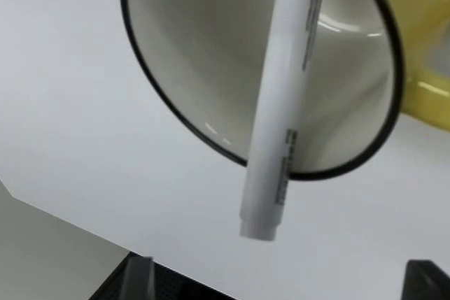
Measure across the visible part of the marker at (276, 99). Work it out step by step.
Real size ≈ 1.6 cm
Edges: (257, 96), (302, 104)
Size in the image = √((302 − 257)² + (104 − 96)²) = 46 px
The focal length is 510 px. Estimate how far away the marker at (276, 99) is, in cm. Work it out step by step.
Distance from the camera = focal length × real size / size in the image = 510 × 1.6 / 46 = 17.7 cm
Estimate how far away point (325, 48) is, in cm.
22.3
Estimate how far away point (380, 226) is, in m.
0.312
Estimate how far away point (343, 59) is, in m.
0.216
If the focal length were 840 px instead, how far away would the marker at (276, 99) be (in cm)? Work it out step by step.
Distance from the camera = focal length × real size / size in the image = 840 × 1.6 / 46 = 29.2 cm
